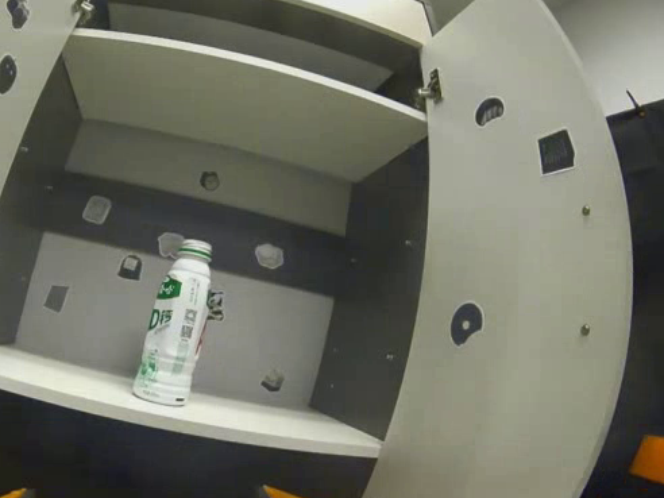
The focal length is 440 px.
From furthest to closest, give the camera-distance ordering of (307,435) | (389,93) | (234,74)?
1. (389,93)
2. (234,74)
3. (307,435)

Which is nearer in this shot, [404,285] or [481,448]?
[481,448]

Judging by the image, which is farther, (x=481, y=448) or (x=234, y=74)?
(x=234, y=74)

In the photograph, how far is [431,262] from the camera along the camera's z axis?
497 millimetres

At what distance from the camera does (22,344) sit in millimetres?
514

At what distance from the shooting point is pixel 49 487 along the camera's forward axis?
0.380 metres

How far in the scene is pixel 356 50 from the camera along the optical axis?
633mm

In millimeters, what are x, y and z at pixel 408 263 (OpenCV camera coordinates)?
(100, 19, 557)

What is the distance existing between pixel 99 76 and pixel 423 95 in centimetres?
44.2

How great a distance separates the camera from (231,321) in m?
0.665

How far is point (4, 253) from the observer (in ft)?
1.297

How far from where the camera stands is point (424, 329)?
46.9 centimetres

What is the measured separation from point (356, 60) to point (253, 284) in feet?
1.493

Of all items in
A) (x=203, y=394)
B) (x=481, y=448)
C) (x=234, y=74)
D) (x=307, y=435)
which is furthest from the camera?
(x=203, y=394)

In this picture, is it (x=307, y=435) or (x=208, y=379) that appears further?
(x=208, y=379)

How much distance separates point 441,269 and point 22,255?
530 mm

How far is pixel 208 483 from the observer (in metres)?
0.561

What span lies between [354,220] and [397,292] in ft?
0.765

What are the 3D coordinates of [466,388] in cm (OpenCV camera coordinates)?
(13.4, 13.3, 36.9)

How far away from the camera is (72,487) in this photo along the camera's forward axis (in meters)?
0.410

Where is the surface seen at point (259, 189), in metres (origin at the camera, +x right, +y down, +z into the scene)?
(-0.119, -0.114, 0.725)

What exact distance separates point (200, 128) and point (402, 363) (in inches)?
19.18

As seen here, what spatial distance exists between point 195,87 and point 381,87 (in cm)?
34.0
